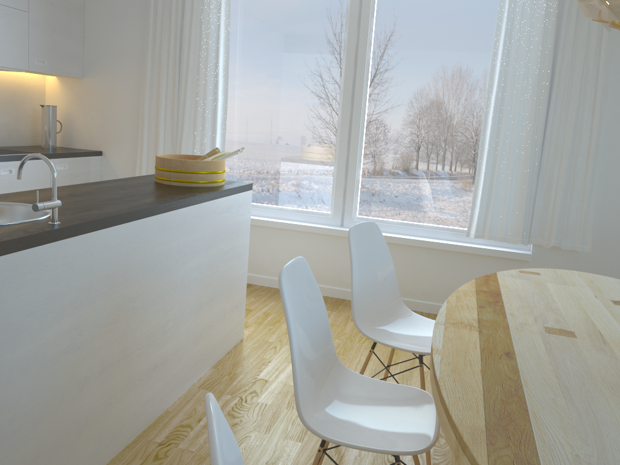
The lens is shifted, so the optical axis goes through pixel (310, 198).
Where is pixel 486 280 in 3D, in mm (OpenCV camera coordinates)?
(737, 342, 2238)

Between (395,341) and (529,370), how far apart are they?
2.80 ft

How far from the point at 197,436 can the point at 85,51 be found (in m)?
3.50

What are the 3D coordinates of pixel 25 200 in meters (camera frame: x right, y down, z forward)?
(-1.08, 0.01, 2.04)

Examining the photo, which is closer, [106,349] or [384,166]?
[106,349]

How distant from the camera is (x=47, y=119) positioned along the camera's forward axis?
443 centimetres

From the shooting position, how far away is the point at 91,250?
70.6 inches

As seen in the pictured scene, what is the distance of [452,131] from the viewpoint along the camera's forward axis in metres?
3.86

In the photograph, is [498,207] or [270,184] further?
[270,184]

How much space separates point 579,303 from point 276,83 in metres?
2.82

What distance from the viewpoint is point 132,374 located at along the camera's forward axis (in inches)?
83.2

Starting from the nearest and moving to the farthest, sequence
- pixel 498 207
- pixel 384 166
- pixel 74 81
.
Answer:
pixel 498 207, pixel 384 166, pixel 74 81

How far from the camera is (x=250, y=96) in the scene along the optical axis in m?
4.25

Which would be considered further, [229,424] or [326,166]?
[326,166]

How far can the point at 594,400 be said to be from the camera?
1.27m

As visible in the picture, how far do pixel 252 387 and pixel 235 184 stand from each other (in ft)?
3.52

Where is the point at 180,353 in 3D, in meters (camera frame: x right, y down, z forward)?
(-0.60, 0.72, 2.48)

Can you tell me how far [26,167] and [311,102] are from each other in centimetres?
211

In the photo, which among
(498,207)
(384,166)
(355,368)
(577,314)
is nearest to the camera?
(577,314)

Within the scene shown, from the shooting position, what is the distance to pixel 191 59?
4.15 meters

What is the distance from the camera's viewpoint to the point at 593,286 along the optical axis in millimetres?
2279

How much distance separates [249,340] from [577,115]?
2530 millimetres

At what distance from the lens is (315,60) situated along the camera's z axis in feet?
13.4
